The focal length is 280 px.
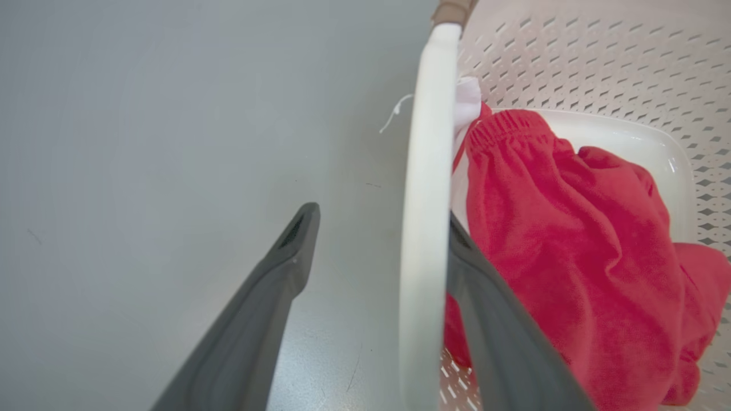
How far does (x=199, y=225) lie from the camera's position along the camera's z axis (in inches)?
8.62

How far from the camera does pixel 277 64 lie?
0.745 feet

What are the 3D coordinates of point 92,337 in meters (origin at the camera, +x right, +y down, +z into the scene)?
(-0.219, 0.114, 0.212)

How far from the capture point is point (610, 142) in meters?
0.204

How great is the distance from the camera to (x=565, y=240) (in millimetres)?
120

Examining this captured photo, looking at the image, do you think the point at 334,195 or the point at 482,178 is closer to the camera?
the point at 482,178

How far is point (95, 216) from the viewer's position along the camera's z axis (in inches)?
8.53

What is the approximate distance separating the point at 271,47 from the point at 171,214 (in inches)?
6.18

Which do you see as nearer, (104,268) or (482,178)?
(482,178)

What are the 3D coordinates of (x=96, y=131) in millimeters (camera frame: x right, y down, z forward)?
(-221, -53, 220)

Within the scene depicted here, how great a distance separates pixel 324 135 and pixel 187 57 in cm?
13.1

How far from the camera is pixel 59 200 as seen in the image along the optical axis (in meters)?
0.216

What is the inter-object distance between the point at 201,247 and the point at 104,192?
0.302ft

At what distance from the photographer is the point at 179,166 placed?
22.1cm

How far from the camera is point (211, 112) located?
22.4cm

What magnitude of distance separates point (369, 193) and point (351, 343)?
11.9 centimetres

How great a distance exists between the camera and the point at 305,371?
0.214 m

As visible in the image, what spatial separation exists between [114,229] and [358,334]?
0.212m

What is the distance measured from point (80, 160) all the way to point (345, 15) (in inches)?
9.79

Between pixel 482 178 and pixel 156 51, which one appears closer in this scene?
pixel 482 178

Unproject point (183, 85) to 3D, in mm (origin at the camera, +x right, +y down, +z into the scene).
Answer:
(-148, -90, 224)
